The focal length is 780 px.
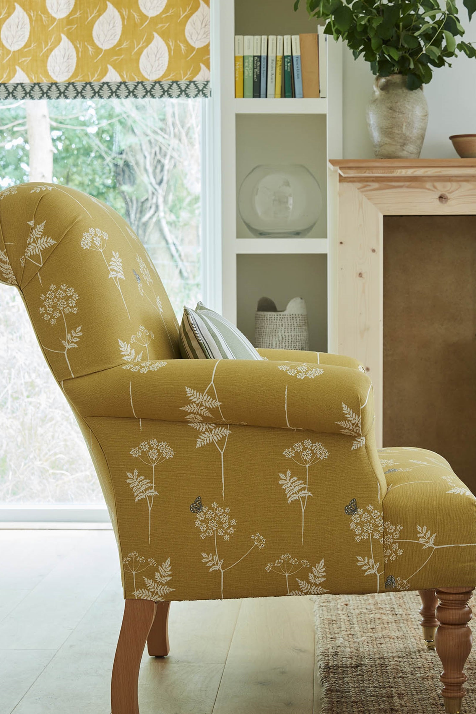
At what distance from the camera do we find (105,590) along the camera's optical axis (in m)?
2.35

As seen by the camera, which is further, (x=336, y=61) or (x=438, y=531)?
(x=336, y=61)

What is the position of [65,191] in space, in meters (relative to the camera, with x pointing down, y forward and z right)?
(-0.34, 1.60, -0.35)

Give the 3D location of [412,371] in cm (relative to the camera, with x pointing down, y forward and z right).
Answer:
(6, 308, 69)

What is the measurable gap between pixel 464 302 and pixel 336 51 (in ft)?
3.50

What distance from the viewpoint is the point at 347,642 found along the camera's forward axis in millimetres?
1947

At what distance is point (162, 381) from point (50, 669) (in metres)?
0.83

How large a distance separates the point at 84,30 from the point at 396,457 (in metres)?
2.03

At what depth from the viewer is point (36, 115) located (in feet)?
10.2

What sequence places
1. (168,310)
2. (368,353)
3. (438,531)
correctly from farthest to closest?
(368,353) > (168,310) > (438,531)

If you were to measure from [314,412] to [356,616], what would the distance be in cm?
92

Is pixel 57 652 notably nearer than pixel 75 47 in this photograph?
Yes

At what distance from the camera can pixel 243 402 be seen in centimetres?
145

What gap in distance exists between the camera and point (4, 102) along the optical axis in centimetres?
311

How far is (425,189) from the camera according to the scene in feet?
8.85

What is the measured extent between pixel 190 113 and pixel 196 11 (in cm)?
38

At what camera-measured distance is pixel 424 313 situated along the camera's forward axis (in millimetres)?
3054

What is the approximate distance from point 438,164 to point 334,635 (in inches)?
61.6

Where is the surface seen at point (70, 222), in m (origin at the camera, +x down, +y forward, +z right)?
(-0.27, 1.54, -0.33)

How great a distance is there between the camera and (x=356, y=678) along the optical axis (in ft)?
5.76

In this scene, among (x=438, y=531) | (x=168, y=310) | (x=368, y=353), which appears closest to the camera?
(x=438, y=531)

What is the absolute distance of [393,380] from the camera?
122 inches

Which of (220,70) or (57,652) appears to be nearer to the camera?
(57,652)
